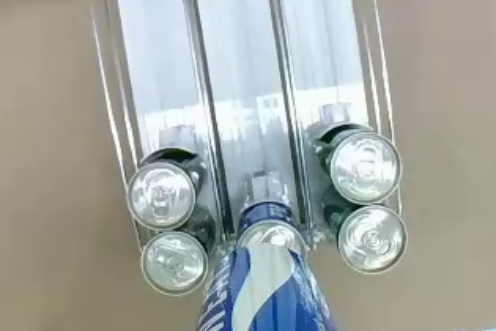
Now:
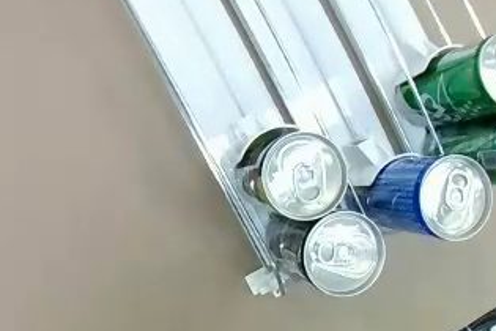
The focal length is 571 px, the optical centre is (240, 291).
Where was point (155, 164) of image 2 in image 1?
[101, 138]
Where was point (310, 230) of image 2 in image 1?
[153, 238]
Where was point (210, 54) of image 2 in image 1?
[169, 64]
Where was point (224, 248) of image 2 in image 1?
[134, 218]
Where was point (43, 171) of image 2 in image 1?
[21, 116]
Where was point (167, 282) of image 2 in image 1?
[85, 229]
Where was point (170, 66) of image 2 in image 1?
[134, 66]
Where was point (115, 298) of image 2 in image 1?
[44, 227]
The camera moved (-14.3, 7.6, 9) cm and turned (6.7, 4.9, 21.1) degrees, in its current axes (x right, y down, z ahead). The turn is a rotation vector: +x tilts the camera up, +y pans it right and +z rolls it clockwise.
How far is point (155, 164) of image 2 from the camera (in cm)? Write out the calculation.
Match in image 1: (101, 138)
Lens distortion: too large to triangulate
Depth ≈ 42.8 cm
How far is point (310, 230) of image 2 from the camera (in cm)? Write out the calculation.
Match in image 1: (153, 238)
Lens distortion: small
Without the rotation = (153, 238) rotated by (-6.7, -4.9, -21.1) degrees = (102, 348)
Disparity in x = 102 − 310 = -208 px
Pixels from centre = 102 − 240 = -138 px
Depth = (focal length × move right − pixels from centre × move ahead) / disparity = (571 × (-14.3) − (-138) × 9) / (-208) = (-8165.3 − (-1242)) / (-208) = -6923.3 / (-208) = 33.3 cm
